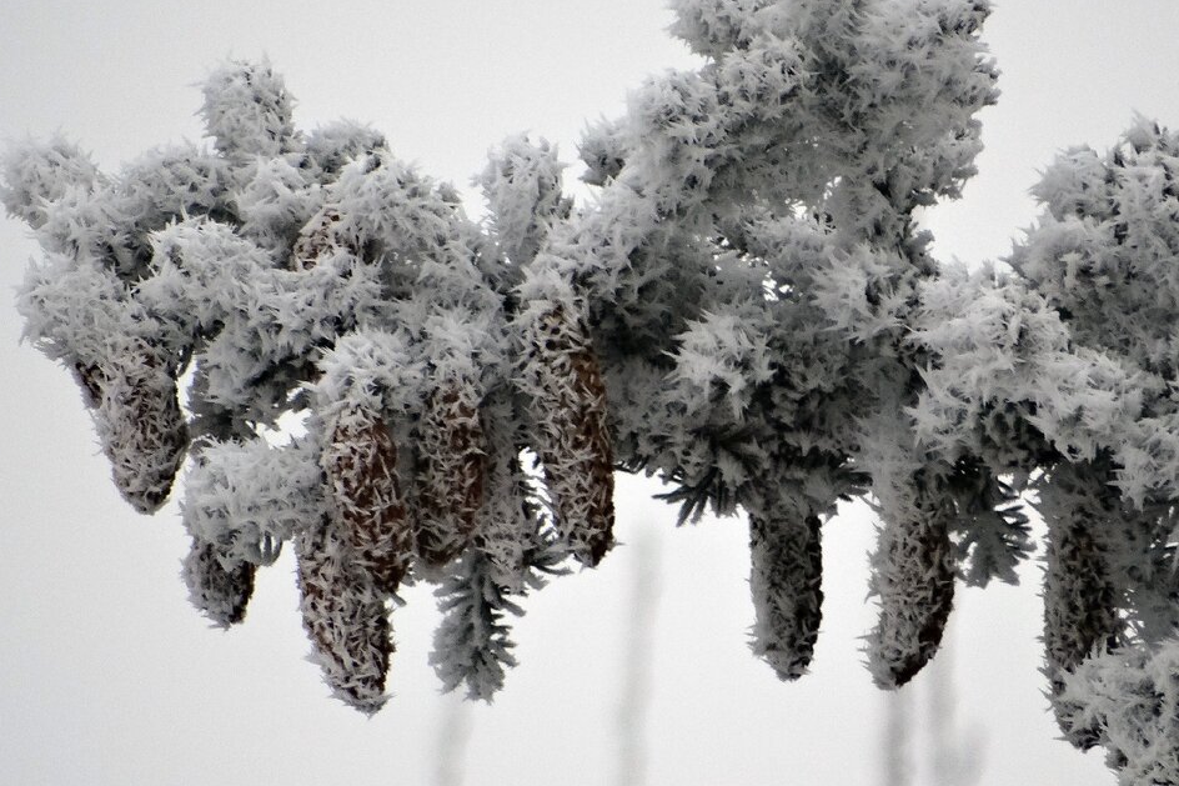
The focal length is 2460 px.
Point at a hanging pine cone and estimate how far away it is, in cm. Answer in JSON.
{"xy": [1078, 592], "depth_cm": 107.4}
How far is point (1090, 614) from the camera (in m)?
1.072
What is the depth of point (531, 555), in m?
1.081
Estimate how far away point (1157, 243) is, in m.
1.017
